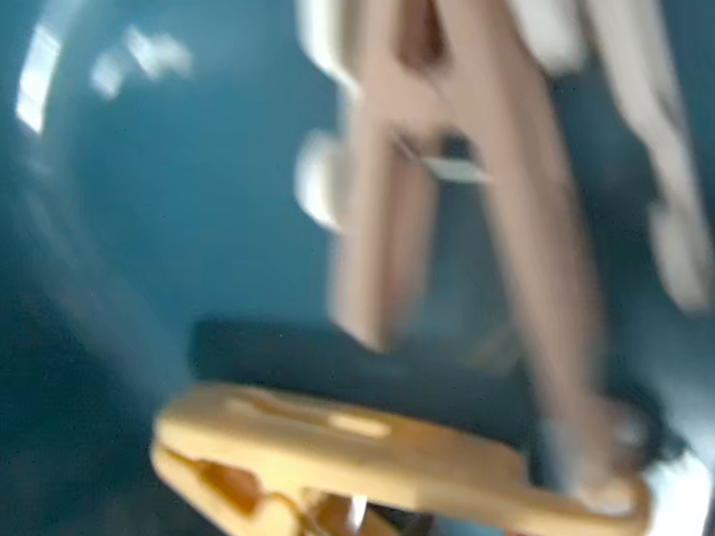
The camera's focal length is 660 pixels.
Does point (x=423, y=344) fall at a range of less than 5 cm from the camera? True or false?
False.
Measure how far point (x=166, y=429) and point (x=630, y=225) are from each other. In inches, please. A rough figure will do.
Looks like 3 in.
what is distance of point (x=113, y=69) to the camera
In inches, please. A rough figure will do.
The camera is 5 in from point (x=113, y=69).
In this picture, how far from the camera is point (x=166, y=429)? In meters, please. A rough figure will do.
About 0.12 m.
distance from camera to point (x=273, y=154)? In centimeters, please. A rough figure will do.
Roughly 10 cm.
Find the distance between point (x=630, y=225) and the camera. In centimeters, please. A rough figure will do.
Somewhere near 8 cm.
